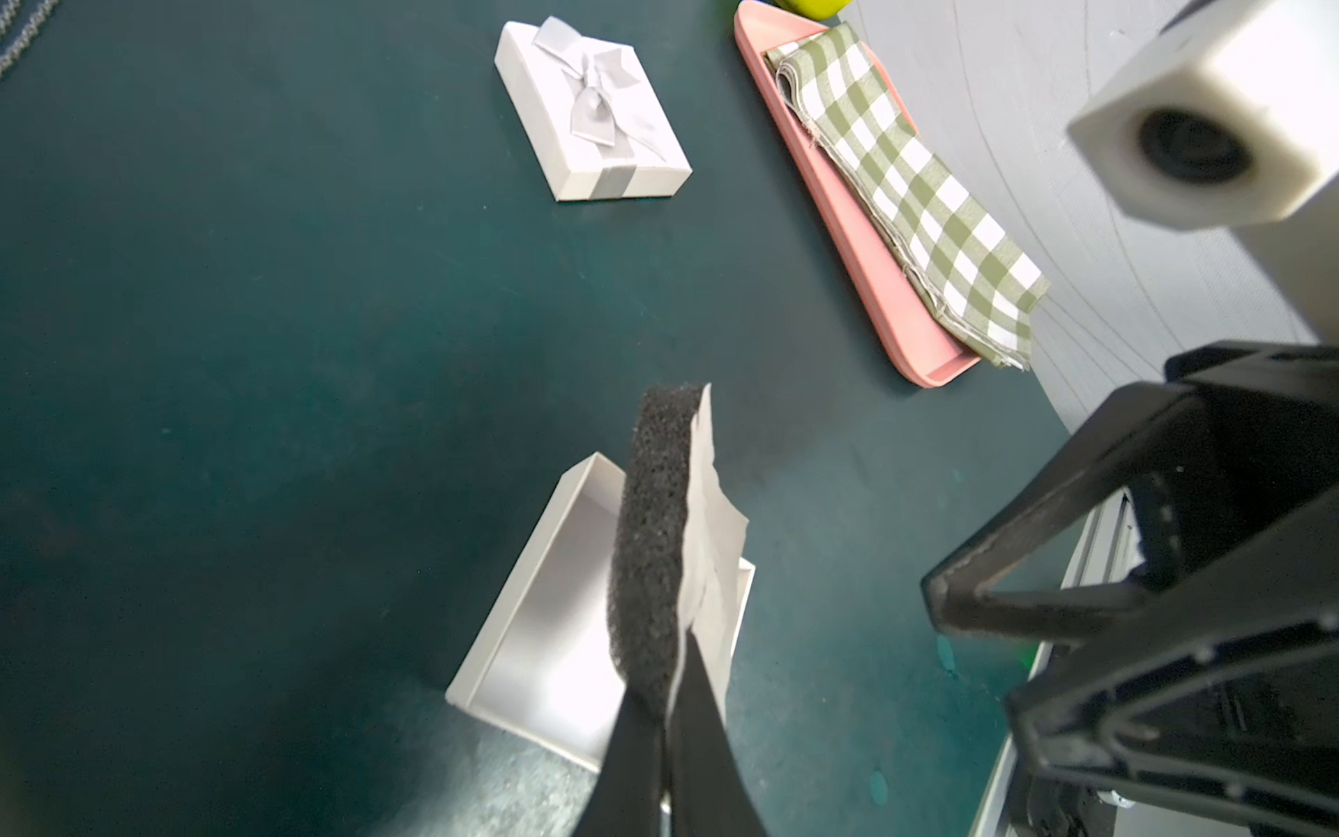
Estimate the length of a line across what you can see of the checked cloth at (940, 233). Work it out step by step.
Physical size ≈ 30.3 cm
Endpoints: (791, 43), (1031, 350)
Size in pixels = √((1031 - 791)² + (350 - 43)²) = 390 px
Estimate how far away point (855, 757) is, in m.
0.202
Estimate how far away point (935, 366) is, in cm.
34.6
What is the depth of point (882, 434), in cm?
29.0
